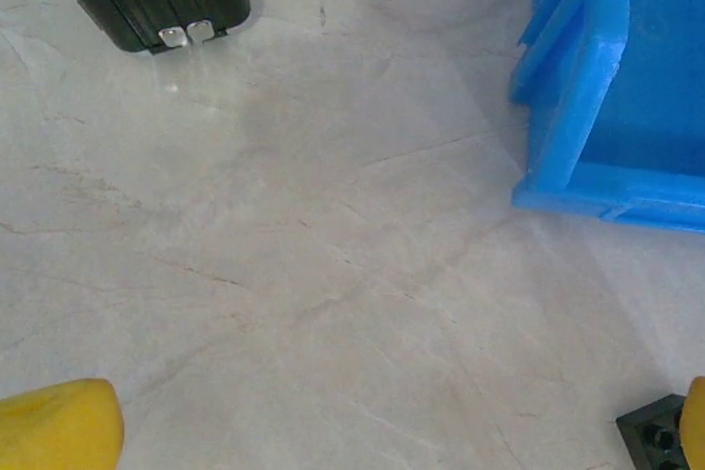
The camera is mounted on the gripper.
Fingertips to the small black block, what's the distance in centimetres? 19.1 cm.
